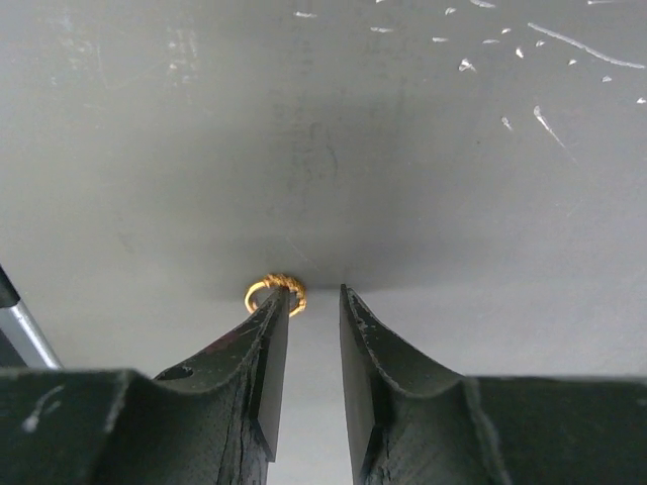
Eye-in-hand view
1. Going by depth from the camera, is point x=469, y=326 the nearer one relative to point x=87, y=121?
no
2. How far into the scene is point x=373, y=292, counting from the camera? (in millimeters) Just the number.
156
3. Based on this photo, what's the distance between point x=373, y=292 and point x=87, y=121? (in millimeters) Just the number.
110
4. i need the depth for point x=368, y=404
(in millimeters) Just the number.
67
